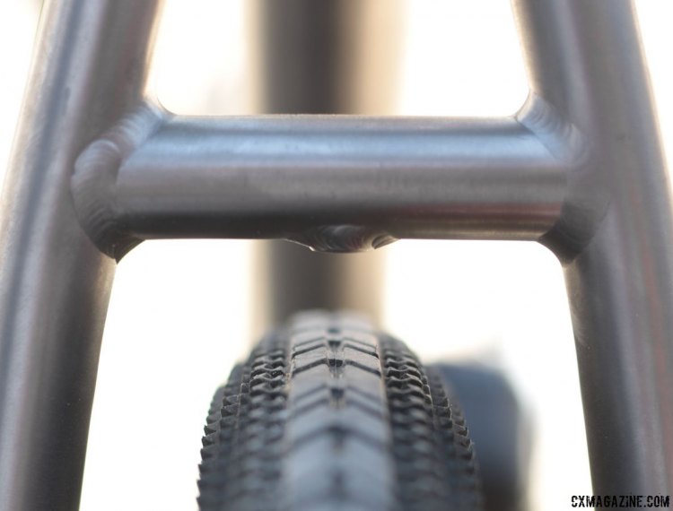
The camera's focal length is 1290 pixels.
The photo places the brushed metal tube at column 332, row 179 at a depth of 182 mm.
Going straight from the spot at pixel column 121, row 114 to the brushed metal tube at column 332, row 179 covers 33 mm.
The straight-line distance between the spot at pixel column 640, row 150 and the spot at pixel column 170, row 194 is 67 mm.
